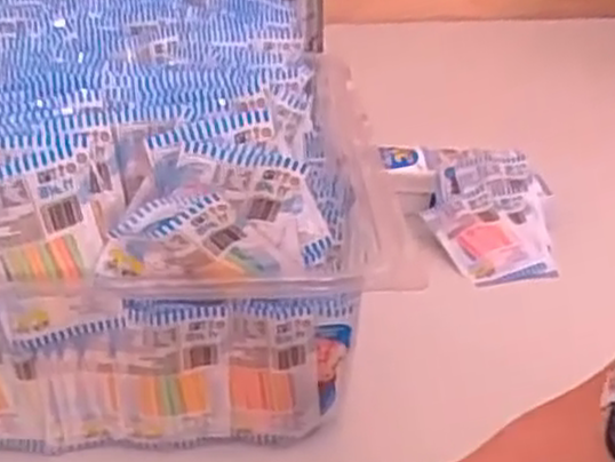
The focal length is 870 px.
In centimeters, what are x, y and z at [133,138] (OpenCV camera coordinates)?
(-9.3, -4.9, 46.5)

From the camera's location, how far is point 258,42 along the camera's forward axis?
2.156 ft

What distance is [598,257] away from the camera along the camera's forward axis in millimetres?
1107

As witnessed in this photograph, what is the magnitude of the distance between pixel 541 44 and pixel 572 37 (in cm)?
6.5

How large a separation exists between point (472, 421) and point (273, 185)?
732 millimetres

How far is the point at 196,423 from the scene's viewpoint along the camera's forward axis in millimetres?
507

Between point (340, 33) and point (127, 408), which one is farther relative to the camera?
point (340, 33)

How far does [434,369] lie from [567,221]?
0.842ft

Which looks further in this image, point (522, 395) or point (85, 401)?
point (522, 395)

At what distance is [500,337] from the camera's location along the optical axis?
3.605ft

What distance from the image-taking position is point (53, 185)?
42.9cm

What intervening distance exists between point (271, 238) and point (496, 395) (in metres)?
0.717

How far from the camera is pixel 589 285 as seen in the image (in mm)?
1093

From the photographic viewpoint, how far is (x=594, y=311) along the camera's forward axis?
3.575 ft

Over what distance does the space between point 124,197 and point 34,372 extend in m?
0.113

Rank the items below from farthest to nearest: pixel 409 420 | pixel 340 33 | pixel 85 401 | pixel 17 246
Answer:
pixel 340 33
pixel 409 420
pixel 85 401
pixel 17 246

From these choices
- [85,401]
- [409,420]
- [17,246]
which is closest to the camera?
[17,246]

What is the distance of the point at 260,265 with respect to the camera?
0.456 meters

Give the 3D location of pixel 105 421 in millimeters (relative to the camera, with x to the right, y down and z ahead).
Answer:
(-118, 111, 501)

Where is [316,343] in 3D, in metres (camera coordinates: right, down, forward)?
(0.005, 0.062, 0.477)

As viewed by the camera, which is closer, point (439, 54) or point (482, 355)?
point (482, 355)

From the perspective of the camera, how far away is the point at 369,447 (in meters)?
1.085

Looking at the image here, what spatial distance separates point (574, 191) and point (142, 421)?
0.826 meters
